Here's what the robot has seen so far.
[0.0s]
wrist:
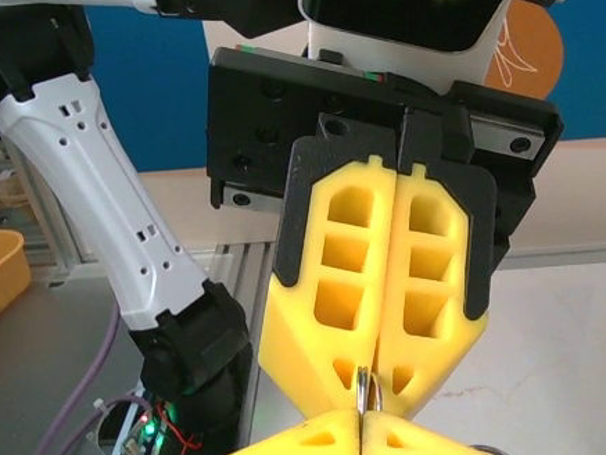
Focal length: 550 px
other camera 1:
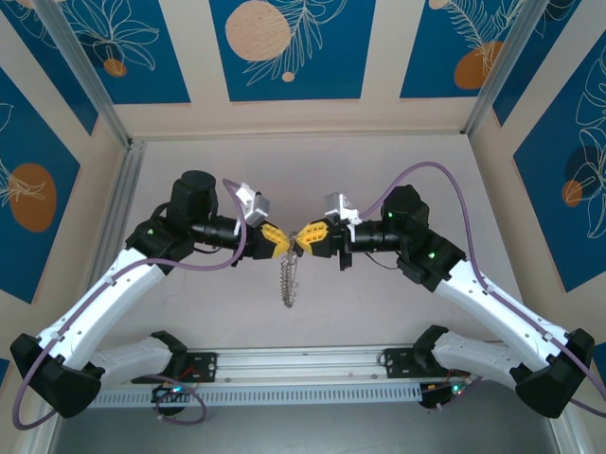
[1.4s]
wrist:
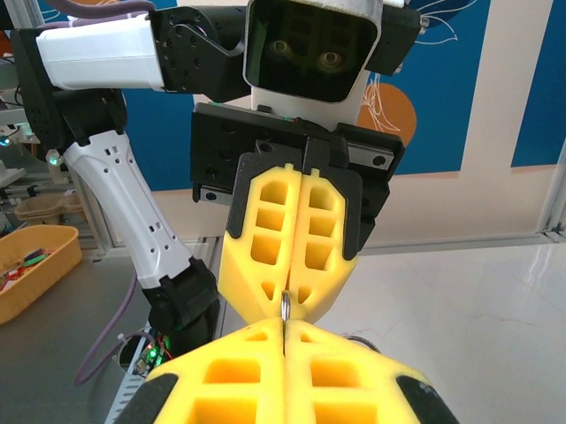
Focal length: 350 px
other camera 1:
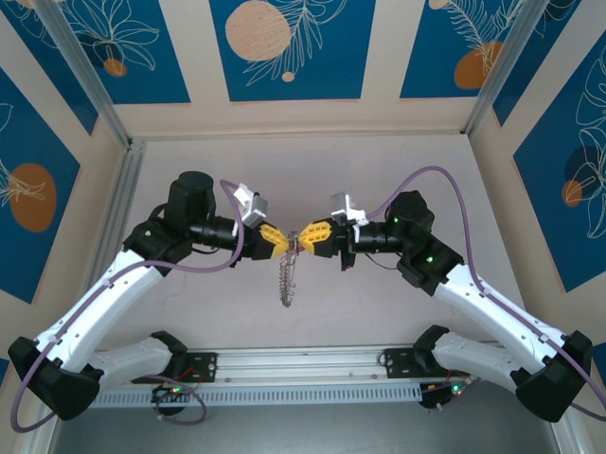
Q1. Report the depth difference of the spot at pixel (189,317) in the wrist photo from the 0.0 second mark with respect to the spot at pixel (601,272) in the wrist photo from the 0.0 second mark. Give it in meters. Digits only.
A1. -0.205

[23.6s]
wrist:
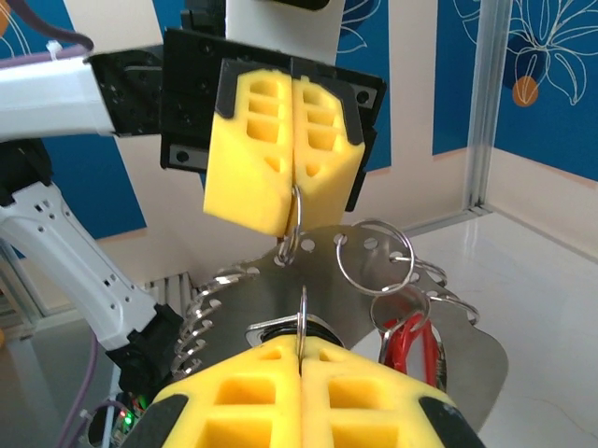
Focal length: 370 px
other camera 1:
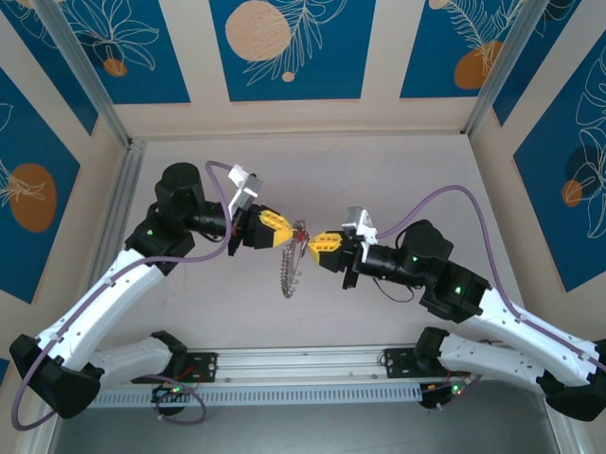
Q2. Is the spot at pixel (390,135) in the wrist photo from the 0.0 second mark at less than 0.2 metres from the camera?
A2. Yep

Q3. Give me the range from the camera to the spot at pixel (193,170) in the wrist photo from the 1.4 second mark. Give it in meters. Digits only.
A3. 0.169

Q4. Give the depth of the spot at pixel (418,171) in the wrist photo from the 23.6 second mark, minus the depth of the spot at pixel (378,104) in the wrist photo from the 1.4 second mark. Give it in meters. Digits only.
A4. 0.201

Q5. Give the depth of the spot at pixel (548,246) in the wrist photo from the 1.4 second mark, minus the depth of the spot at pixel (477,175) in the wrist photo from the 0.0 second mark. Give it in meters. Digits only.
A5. 0.559

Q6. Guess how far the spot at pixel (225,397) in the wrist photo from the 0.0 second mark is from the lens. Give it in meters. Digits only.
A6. 0.493

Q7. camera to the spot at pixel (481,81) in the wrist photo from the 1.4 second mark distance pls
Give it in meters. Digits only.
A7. 0.648

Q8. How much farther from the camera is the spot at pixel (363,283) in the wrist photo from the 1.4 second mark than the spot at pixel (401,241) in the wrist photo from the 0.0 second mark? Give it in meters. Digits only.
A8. 0.509

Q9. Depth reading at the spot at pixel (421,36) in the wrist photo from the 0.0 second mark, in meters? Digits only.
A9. 0.127

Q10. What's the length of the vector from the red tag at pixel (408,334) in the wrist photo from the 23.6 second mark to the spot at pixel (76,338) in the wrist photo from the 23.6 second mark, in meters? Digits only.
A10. 0.703

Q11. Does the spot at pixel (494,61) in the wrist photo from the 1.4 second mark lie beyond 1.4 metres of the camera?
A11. Nope

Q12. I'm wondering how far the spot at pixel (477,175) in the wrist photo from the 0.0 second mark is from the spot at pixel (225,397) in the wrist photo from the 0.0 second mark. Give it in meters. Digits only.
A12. 0.411

